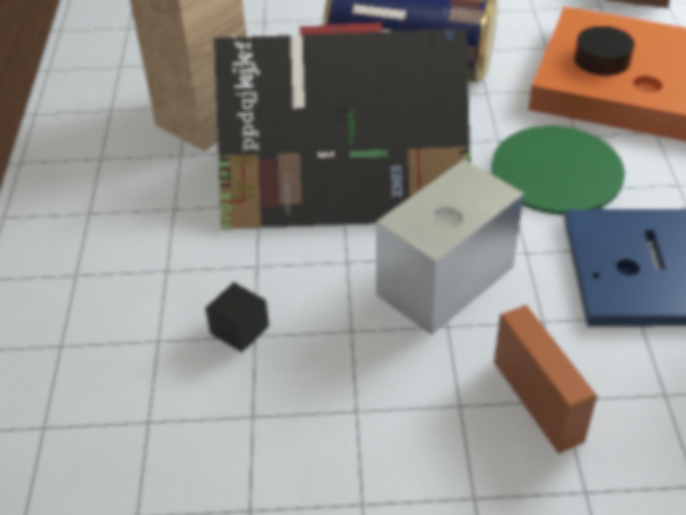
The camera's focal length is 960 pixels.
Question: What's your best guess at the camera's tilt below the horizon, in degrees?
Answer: around 46°

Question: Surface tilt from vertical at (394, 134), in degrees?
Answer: around 44°

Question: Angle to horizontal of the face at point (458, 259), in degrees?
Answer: around 89°

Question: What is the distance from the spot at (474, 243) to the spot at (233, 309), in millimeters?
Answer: around 140 millimeters

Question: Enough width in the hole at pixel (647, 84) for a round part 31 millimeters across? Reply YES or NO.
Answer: NO

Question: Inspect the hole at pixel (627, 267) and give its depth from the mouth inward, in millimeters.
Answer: around 9 millimeters

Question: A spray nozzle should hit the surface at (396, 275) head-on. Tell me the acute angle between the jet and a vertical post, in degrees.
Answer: around 90°

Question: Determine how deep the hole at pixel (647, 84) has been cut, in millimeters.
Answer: around 7 millimeters

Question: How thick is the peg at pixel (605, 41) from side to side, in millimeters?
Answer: around 42 millimeters

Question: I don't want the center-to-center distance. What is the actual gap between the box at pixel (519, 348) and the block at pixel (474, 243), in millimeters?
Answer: around 38 millimeters

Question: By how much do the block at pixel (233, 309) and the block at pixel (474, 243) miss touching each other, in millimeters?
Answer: around 67 millimeters

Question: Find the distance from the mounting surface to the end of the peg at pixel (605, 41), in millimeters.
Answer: around 16 millimeters

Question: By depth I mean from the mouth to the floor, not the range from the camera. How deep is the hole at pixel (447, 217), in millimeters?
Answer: around 4 millimeters

